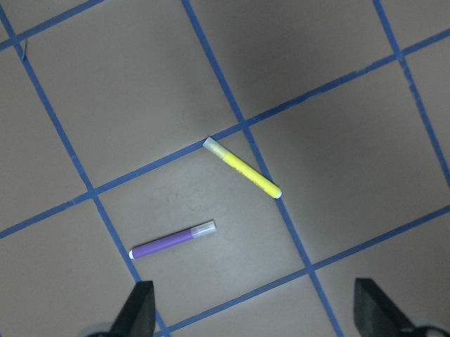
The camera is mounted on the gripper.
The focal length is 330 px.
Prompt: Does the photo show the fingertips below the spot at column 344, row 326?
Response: no

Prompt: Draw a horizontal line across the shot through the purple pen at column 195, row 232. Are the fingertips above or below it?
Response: below

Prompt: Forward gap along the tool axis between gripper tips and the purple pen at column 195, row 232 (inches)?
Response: approx. 12.3 in

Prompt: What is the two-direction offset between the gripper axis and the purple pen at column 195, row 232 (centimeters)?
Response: left by 6.1 cm, down by 7.0 cm

